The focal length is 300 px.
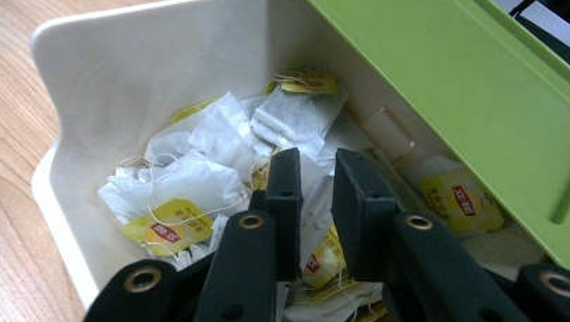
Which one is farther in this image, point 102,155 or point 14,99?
point 14,99

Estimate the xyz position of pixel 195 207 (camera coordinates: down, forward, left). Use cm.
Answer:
(1.9, 12.4, 3.6)

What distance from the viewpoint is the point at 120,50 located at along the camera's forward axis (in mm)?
104

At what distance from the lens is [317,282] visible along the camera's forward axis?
131 mm

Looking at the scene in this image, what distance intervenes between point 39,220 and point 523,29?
26.9 cm

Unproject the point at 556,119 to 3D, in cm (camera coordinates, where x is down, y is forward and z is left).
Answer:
(-1.7, 12.5, -11.3)

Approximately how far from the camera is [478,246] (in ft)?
0.434

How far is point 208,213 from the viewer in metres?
0.126

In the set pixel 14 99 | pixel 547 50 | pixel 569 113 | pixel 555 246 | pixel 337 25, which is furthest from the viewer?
pixel 14 99

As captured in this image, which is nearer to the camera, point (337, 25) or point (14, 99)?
point (337, 25)

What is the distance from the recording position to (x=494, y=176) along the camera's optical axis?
90mm

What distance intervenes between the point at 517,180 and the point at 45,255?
0.668ft

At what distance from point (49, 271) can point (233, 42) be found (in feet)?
0.461

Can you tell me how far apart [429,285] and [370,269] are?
0.97 inches

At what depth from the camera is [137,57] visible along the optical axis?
110 millimetres

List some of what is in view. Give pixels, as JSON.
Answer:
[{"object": "white tea bag", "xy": [315, 218]}]

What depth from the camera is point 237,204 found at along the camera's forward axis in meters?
0.125

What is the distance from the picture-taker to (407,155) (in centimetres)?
15.7
